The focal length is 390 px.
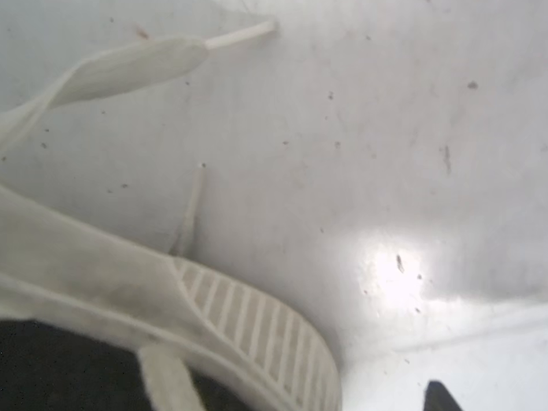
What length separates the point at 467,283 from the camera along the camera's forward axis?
0.332 feet

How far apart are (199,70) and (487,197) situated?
0.080 metres

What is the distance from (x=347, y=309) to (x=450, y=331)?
0.030m

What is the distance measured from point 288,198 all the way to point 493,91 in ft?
0.193

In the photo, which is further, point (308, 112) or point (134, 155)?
point (134, 155)

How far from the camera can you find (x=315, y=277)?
4.64 inches

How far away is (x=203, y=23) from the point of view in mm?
100

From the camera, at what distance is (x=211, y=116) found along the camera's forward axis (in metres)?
0.109

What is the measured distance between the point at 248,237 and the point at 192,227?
0.74 inches

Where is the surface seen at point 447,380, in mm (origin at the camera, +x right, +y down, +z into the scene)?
(53, 50, 115)

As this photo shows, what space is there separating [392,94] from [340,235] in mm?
40

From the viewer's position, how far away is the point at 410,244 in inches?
4.06

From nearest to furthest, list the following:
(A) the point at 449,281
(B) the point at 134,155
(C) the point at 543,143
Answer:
(C) the point at 543,143 → (A) the point at 449,281 → (B) the point at 134,155

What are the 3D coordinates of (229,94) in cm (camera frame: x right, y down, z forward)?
(-1.1, -2.8, 10.5)

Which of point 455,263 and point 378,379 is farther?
point 378,379

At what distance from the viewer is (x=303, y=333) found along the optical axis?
0.118 m

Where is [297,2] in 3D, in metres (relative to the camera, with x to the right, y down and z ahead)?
(0.006, -0.045, 0.090)

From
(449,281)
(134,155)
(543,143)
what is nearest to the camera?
(543,143)

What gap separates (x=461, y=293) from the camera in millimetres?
103

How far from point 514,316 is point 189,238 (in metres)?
0.098

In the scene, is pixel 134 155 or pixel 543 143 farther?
pixel 134 155

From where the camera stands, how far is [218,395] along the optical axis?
89mm

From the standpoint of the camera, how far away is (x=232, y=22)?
97mm
